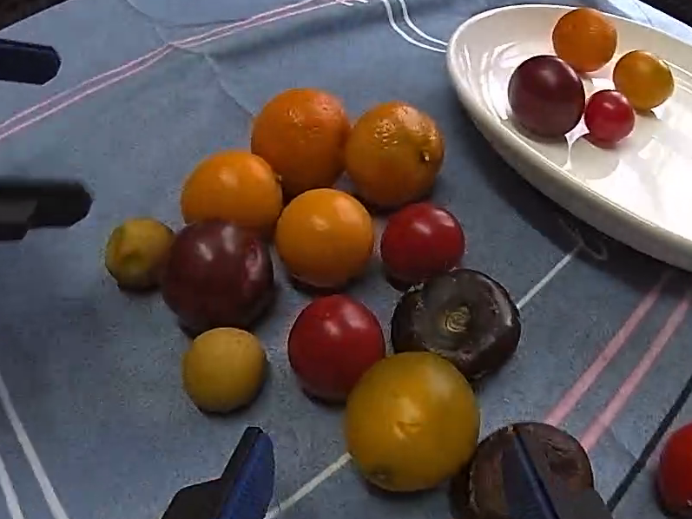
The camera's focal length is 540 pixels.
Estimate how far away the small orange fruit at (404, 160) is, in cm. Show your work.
Physical size ≈ 3.8 cm
Endpoints: (349, 136), (436, 175)
Apparent size = sqrt((436 - 349)^2 + (175 - 136)^2) = 95 px
Depth = focal length * physical size / apparent size = 540 * 3.8 / 95 = 21.6 cm
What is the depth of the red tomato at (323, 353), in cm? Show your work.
Physical size ≈ 3.0 cm
Endpoints: (298, 381), (366, 308)
Apparent size = sqrt((366 - 298)^2 + (381 - 308)^2) = 100 px
Depth = focal length * physical size / apparent size = 540 * 3.0 / 100 = 16.2 cm
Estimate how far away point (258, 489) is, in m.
0.106
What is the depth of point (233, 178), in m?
0.184
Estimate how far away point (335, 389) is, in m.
0.156
